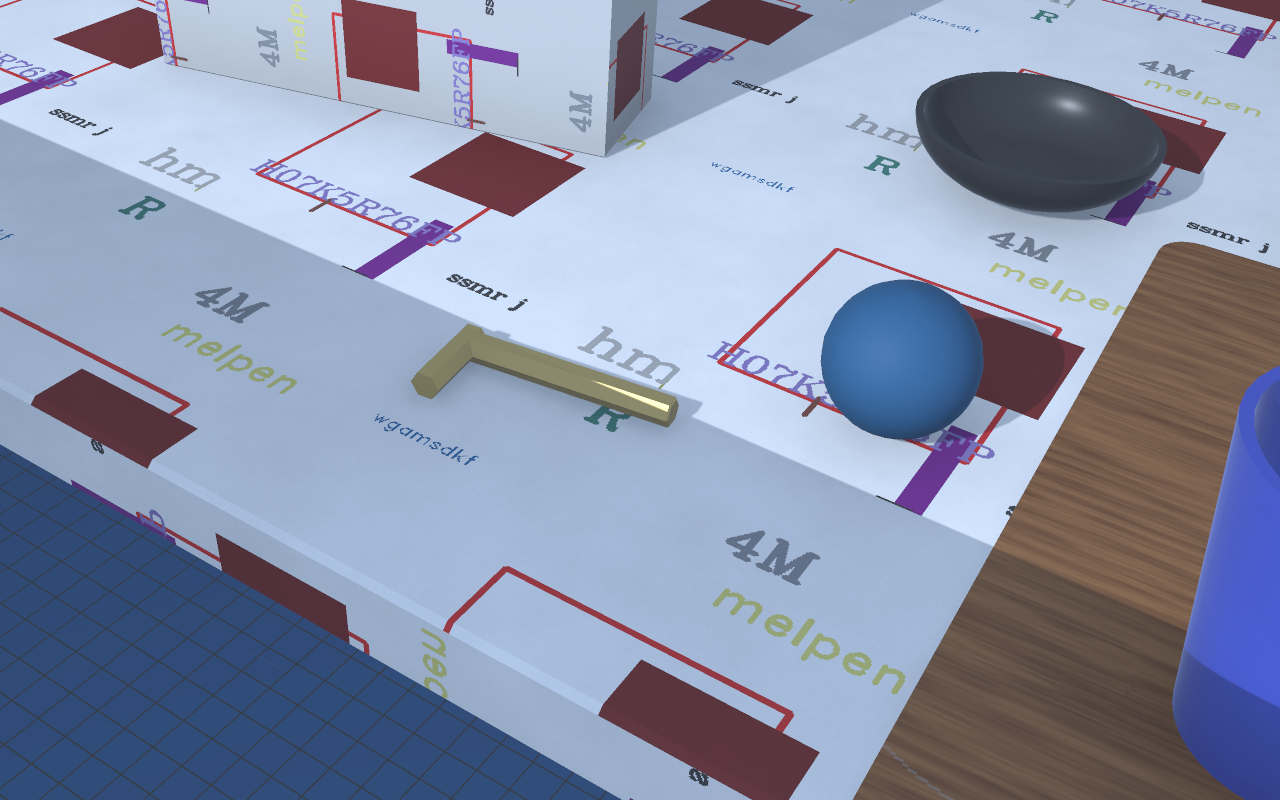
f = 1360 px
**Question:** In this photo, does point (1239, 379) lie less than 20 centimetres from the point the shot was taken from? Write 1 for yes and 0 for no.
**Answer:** 0

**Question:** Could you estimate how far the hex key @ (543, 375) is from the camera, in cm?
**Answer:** 40.4 centimetres

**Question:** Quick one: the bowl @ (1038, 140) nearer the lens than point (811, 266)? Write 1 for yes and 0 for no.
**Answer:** 0

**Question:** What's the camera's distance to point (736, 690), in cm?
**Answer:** 32.0 centimetres

